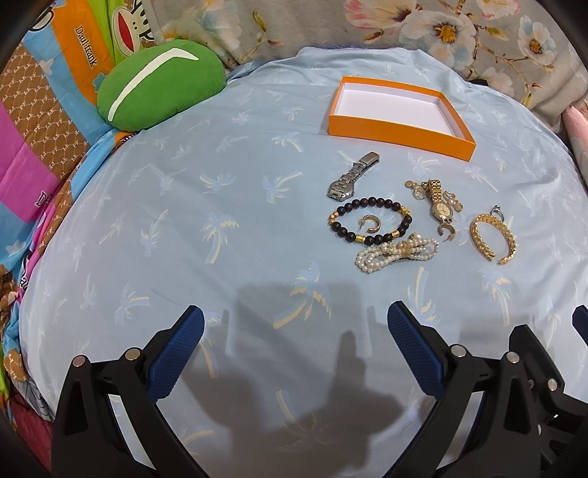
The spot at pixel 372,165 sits 0.234 m from the camera.
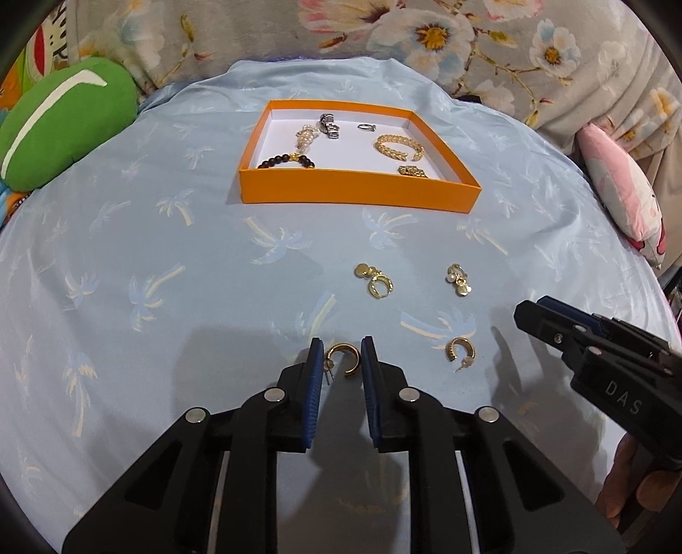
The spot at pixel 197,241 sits 0.164 m from the camera.
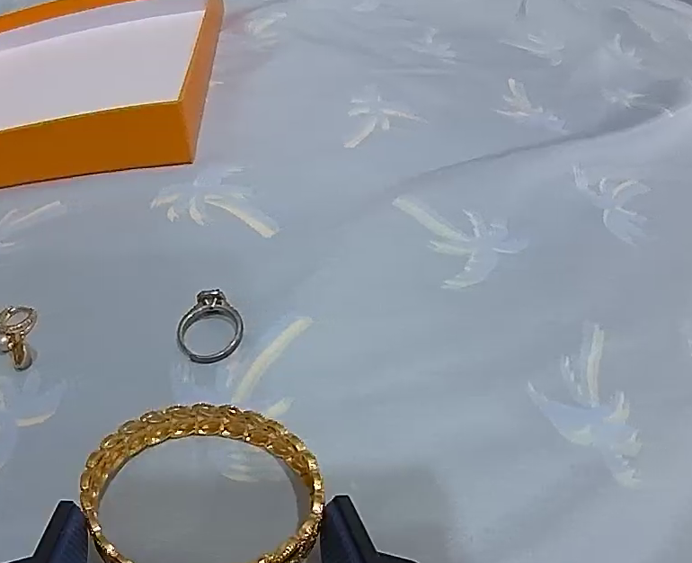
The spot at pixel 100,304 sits 0.174 m from the camera.
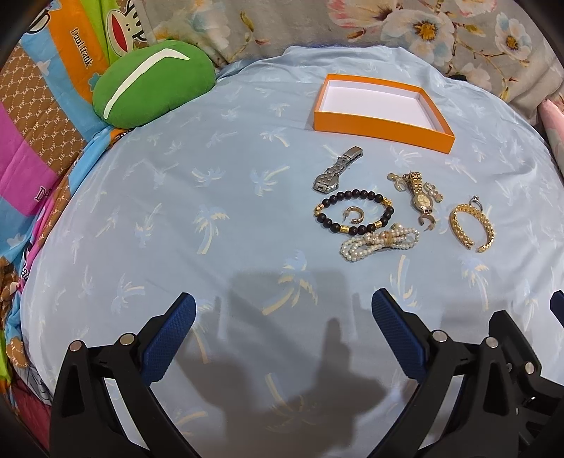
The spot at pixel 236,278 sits 0.170 m from the camera.
